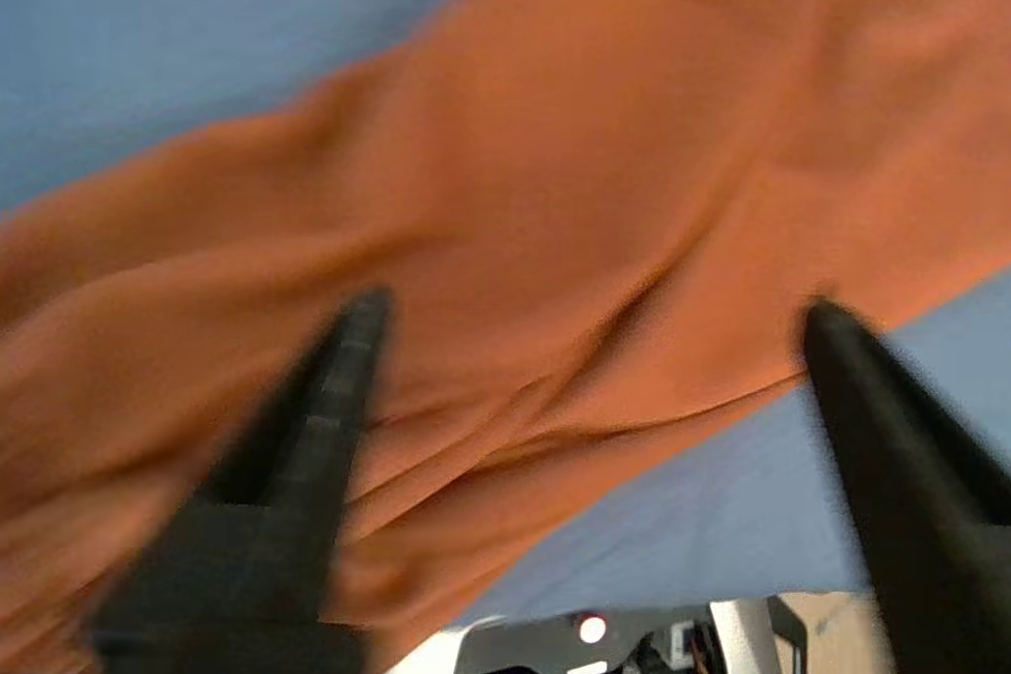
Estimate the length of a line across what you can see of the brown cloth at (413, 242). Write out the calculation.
Physical size ≈ 16.6 cm
Edge pixels: (330, 80), (559, 525)
Size in the image = sqrt((559 - 330)^2 + (525 - 80)^2) = 500 px
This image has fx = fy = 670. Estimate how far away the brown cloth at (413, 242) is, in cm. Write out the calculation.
Distance = focal length * physical size / size in the image = 670 * 16.6 / 500 = 22.2 cm
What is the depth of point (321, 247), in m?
0.209
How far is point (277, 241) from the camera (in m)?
0.209
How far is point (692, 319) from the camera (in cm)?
23.4
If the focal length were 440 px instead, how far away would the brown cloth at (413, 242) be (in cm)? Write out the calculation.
Distance = focal length * physical size / size in the image = 440 * 16.6 / 500 = 14.6 cm
